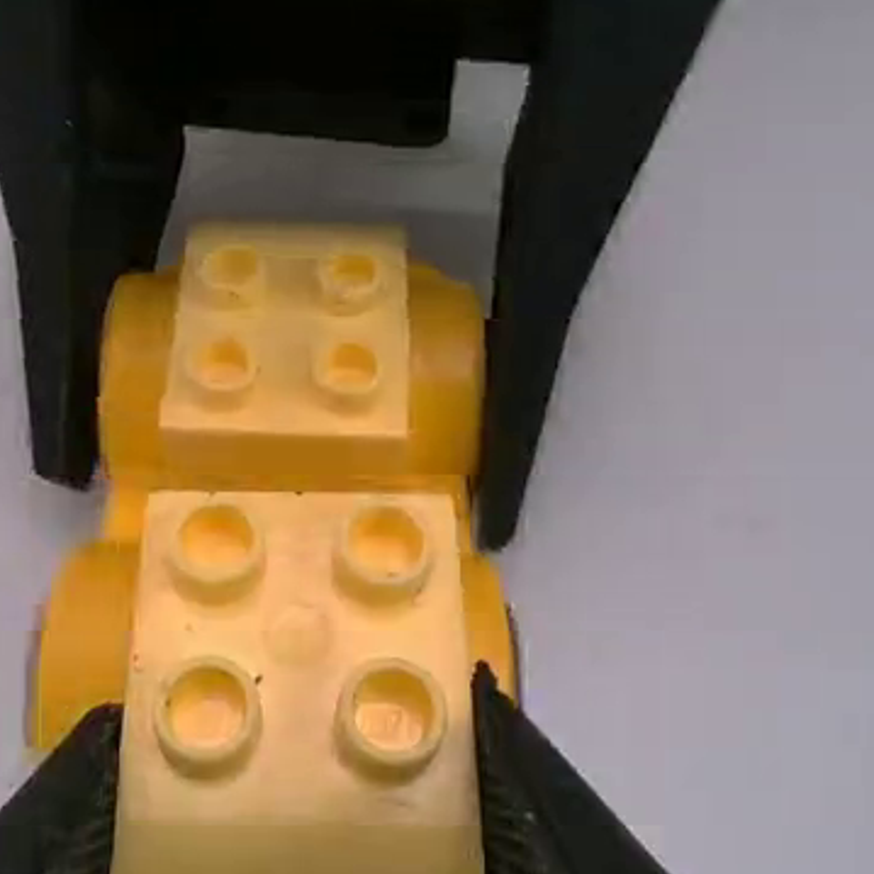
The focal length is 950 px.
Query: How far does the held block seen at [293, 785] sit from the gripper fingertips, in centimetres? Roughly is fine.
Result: Approx. 1 centimetre
